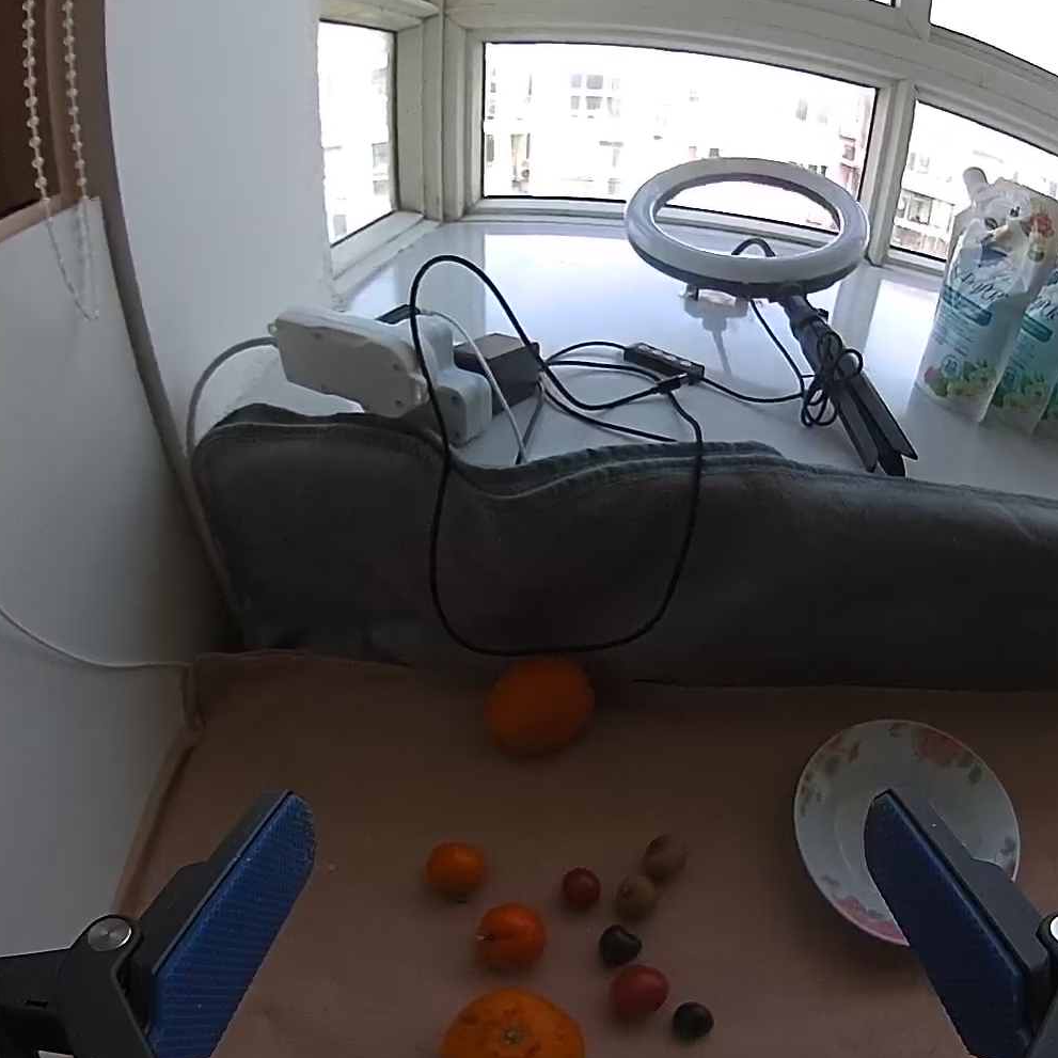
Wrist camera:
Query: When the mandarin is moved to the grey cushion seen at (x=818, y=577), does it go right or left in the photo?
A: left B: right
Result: B: right
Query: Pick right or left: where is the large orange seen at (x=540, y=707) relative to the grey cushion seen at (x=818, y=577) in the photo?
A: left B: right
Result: A: left
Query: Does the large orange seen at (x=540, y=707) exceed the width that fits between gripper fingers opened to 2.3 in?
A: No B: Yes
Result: B: Yes
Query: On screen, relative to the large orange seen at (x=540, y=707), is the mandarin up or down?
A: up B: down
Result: B: down
